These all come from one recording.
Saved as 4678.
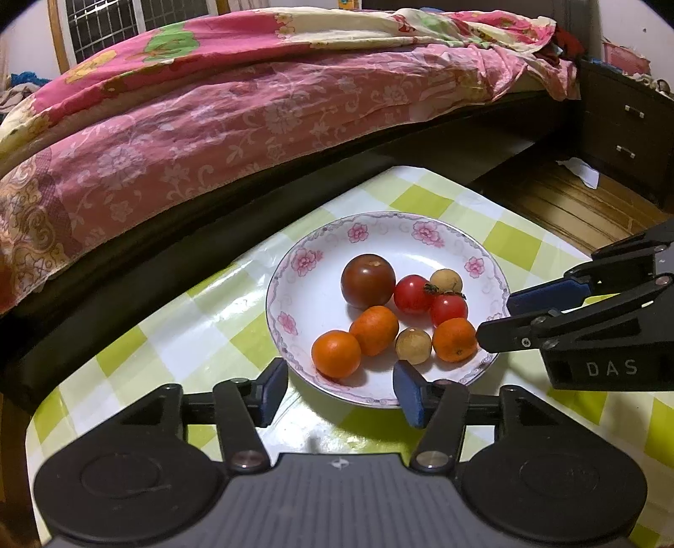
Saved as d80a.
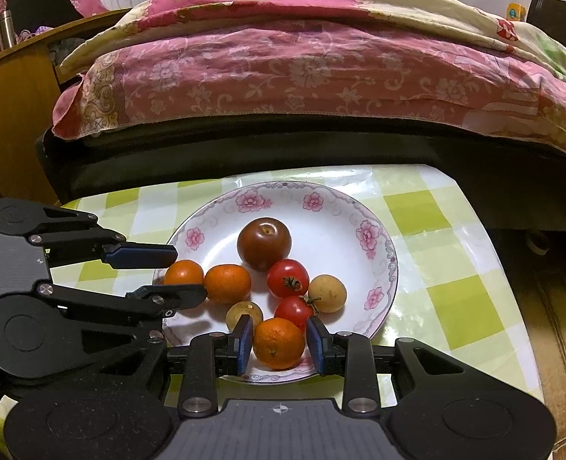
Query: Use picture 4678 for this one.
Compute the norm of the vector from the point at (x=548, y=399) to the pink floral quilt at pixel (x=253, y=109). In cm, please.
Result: 35.2 cm
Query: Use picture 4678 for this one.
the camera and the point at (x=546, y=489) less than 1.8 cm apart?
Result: No
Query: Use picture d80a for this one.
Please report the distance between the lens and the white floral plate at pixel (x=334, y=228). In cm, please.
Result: 24.3 cm
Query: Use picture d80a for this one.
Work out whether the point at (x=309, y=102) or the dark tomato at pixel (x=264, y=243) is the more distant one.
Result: The point at (x=309, y=102)
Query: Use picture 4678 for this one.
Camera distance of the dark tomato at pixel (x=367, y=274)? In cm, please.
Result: 22.3 cm
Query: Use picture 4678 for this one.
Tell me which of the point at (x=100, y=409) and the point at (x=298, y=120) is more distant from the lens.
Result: The point at (x=298, y=120)
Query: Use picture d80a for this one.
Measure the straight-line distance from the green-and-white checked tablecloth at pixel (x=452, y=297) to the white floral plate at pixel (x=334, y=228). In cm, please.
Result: 11.7 cm
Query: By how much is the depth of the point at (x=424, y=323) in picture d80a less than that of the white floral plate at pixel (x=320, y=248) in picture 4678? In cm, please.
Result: 9.1 cm
